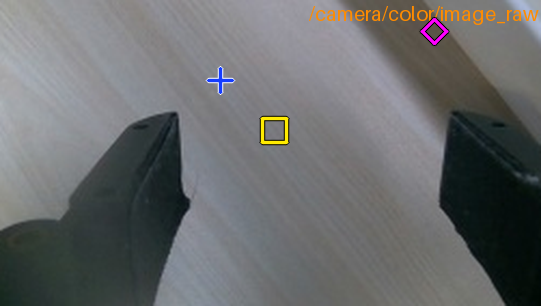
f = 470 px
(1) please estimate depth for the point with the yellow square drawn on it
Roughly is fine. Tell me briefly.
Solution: Estimated at 18 cm.
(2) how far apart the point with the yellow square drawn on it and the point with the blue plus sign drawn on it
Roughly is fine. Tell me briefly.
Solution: The distance is about 3 cm.
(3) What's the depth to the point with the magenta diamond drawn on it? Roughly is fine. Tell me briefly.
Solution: Approximately 17 cm.
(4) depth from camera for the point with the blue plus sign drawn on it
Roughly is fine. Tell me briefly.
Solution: I'd estimate 18 cm.
